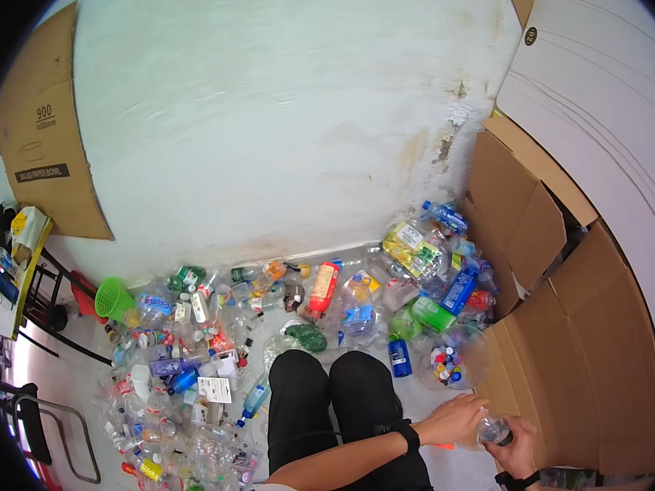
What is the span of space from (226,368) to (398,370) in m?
0.654

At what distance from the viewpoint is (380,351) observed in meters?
0.900

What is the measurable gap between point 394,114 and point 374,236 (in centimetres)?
54.3

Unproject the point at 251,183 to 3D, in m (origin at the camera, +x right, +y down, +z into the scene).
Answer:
(-0.242, -0.194, 0.752)

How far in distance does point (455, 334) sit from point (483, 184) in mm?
552

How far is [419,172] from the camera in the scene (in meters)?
0.817

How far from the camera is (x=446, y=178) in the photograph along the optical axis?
0.850m

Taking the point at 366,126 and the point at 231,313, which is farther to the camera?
the point at 231,313

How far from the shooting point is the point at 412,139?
709mm

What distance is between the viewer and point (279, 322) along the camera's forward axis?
1007 mm

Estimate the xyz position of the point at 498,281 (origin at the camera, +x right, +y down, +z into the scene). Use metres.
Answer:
(0.629, 0.131, 0.764)

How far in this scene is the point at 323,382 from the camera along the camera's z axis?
0.472 meters

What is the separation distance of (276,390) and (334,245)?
69.2 cm

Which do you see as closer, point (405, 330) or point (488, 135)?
point (488, 135)

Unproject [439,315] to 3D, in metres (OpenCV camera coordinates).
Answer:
(0.381, 0.241, 0.772)

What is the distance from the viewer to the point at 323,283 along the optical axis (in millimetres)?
949

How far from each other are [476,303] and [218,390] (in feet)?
3.333

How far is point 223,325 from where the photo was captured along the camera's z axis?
3.062 ft

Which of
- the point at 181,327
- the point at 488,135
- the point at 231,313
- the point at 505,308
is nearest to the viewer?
the point at 488,135

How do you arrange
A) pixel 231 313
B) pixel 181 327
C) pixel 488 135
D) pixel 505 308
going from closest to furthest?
pixel 488 135, pixel 505 308, pixel 181 327, pixel 231 313

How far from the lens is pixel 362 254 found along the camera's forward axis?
44.19 inches

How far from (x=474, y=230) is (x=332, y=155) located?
60.3 centimetres
